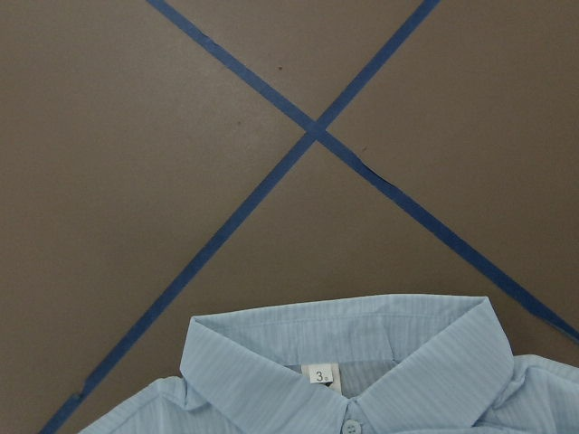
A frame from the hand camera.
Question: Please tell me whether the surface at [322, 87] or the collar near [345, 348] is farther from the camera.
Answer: the surface at [322, 87]

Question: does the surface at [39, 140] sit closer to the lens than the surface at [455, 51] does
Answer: no

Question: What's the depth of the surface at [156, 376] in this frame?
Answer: 30.0 cm

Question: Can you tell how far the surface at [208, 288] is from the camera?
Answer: 30.6 cm

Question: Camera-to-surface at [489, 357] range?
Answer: 25.4 cm

